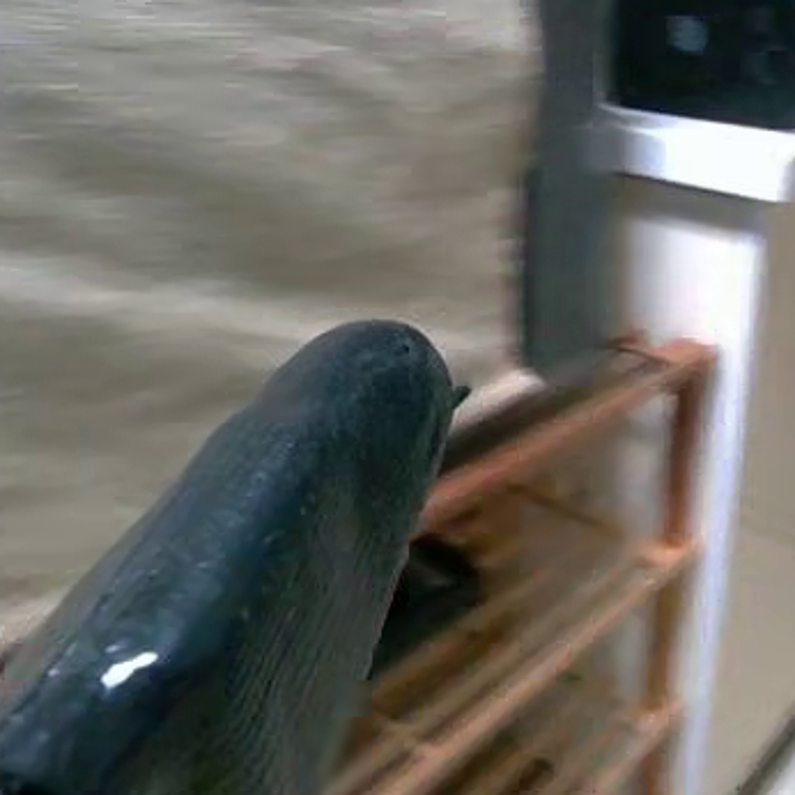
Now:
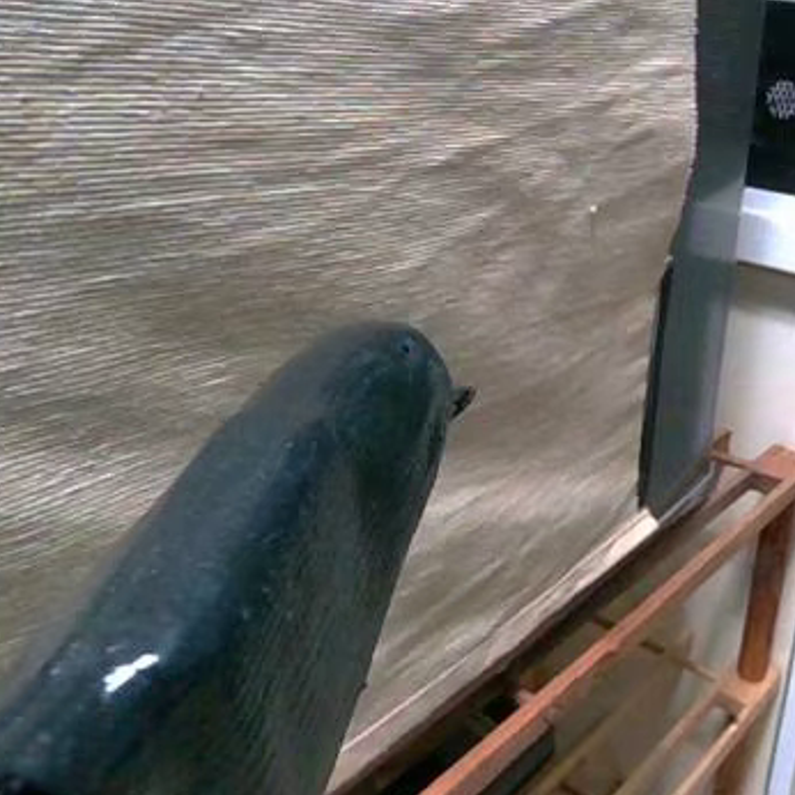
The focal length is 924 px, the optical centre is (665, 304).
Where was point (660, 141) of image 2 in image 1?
[500, 58]
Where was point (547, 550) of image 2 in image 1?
hidden
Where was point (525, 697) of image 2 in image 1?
hidden
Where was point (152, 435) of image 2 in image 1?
[63, 247]
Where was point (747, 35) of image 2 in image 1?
out of view
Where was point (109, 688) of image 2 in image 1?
on the gripper
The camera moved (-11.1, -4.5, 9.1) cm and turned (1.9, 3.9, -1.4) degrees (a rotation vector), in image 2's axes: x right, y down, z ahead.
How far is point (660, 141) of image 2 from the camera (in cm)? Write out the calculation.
Same point in image 1: (500, 58)
Lens distortion: small
Corrected for the turn = (500, 58) rotated by (-1.9, -3.9, 1.4) degrees = (442, 83)
Shift in x = 442 - 660 = -218 px
Pixels from centre = 442 - 665 = -223 px
Depth = (focal length · move right - pixels from centre · move ahead) / shift = (924 · (-11.1) - (-223) · 9.1) / (-218) = (-10256.4 - (-2029.3)) / (-218) = -8227.1 / (-218) = 37.7 cm
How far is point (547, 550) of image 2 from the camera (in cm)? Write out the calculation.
Same point in image 1: hidden, so can't triangulate
Estimated depth ≈ 37.2 cm
